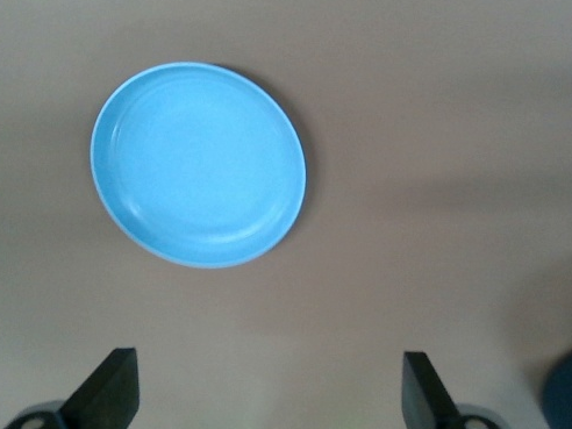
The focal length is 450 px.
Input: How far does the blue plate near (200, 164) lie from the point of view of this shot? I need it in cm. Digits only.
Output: 43.1
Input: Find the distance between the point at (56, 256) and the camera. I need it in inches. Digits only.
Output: 19.7
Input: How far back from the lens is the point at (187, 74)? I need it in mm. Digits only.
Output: 392
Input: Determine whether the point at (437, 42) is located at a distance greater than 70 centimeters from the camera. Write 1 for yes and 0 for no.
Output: 0
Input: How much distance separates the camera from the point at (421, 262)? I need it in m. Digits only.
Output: 0.460
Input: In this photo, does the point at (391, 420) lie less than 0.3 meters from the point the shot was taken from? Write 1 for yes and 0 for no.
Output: 0
